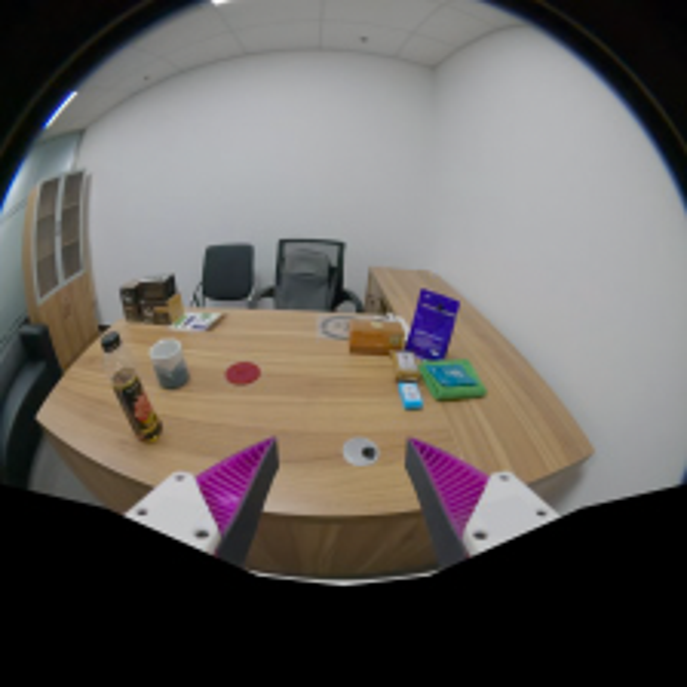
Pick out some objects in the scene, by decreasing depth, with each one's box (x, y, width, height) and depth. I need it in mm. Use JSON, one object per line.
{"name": "mesh office chair", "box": [190, 245, 65, 62], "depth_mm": 1671}
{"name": "mesh office chair", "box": [255, 239, 107, 74], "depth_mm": 1483}
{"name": "black box", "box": [123, 304, 18, 18], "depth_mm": 783}
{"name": "black box", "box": [138, 301, 28, 24], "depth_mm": 770}
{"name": "black box", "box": [138, 273, 37, 28], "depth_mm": 740}
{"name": "brown tissue box", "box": [350, 319, 55, 37], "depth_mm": 738}
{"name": "black box", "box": [120, 279, 18, 28], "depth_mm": 738}
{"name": "purple package", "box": [405, 288, 55, 71], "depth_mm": 727}
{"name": "green wipes package", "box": [426, 365, 49, 21], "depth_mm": 655}
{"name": "red round coaster", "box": [227, 362, 34, 21], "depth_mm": 640}
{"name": "small blue box", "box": [399, 383, 24, 28], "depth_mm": 582}
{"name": "glass bottle", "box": [101, 331, 62, 111], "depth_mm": 327}

